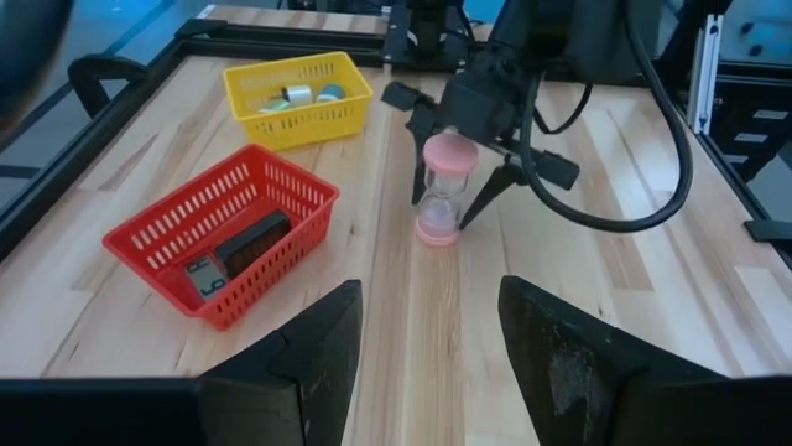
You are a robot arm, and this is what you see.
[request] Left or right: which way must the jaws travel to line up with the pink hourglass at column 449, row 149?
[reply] right
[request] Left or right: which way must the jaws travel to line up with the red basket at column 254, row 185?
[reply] left
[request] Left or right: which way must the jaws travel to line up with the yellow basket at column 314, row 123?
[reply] left
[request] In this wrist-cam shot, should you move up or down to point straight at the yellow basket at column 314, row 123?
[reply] up
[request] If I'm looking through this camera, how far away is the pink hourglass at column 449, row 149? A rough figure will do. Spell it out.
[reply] thirty-three centimetres
